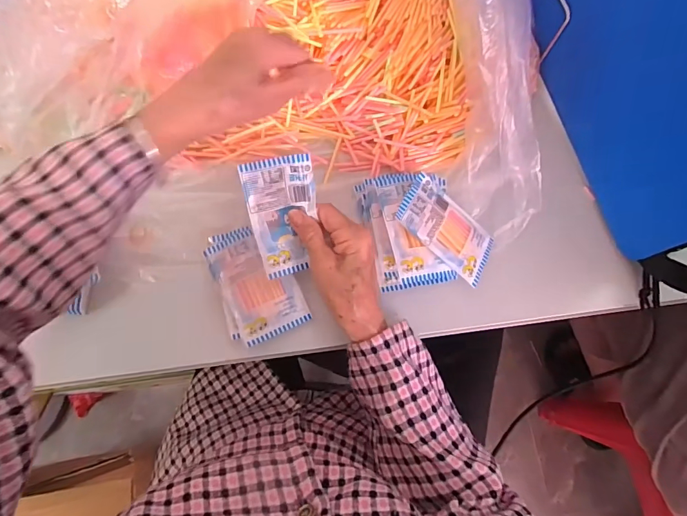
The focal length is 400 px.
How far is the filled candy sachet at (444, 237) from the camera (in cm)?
38.1
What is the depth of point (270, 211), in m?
0.349
